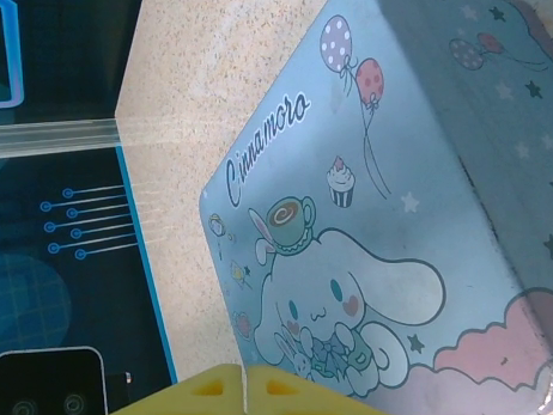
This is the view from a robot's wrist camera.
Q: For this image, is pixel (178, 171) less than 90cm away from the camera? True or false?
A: true
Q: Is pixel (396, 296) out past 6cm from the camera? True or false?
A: true
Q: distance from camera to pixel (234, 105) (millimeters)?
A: about 385mm
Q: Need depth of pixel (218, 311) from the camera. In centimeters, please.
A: about 48.3cm
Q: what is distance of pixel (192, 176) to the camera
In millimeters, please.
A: about 495mm
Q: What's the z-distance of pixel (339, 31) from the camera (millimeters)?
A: about 147mm
